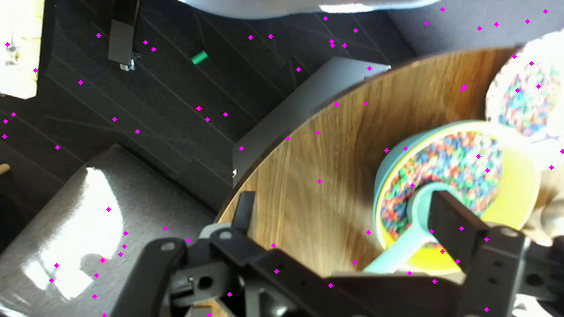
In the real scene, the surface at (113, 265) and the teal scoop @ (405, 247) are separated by 104 cm, point to point.
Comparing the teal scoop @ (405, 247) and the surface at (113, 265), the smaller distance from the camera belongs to the teal scoop @ (405, 247).
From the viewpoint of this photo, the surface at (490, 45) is 104 cm away.
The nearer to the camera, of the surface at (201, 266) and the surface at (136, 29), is the surface at (201, 266).
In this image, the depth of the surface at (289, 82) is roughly 135 cm.
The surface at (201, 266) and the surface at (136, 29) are 130 cm apart.
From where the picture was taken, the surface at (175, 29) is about 121 cm away.
